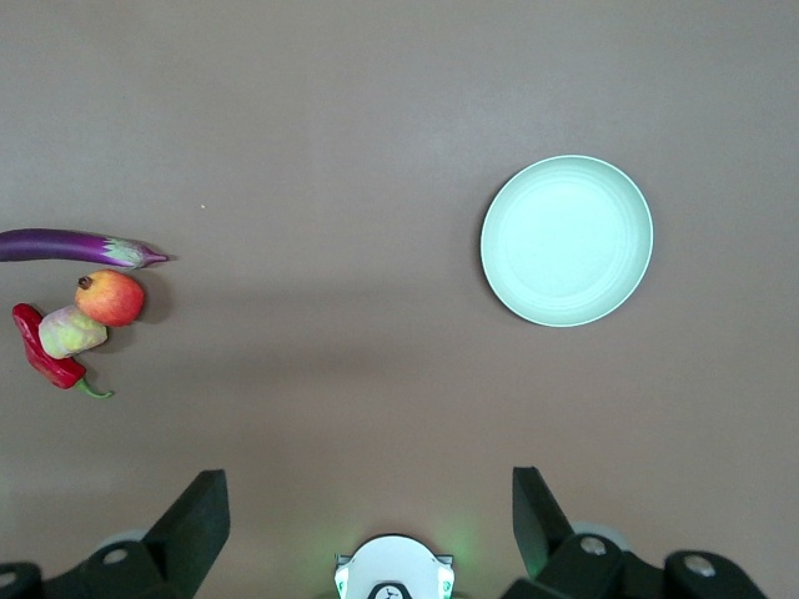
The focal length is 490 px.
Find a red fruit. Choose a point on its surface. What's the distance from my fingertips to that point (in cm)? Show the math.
Where the fingertips would meet: pixel (370, 477), depth ≈ 16.4 cm
Red fruit: pixel (109, 296), depth ≈ 63.2 cm
Ahead = object depth - fingertip depth = 63.2 - 16.4 = 46.8 cm
Right of the fingertips ≈ -37.6 cm
Down from the fingertips ≈ -6.6 cm
Total distance = √(ahead² + right² + down²) = √(46.8² + (-37.6)² + (-6.6)²) = 60.4 cm
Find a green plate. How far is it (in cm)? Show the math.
Position in the image: (567, 227)
Opposite edges: (481, 241), (652, 241)
Apparent size = 652 - 481 = 171 px
Actual size ≈ 22.2 cm
Depth = focal length · actual size / apparent size = 490 · 22.2 / 171 = 63.6 cm
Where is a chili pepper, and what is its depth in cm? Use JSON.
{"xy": [65, 373], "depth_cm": 68.4}
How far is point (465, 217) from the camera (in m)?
0.649
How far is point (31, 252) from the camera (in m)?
0.652
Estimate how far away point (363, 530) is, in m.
0.756
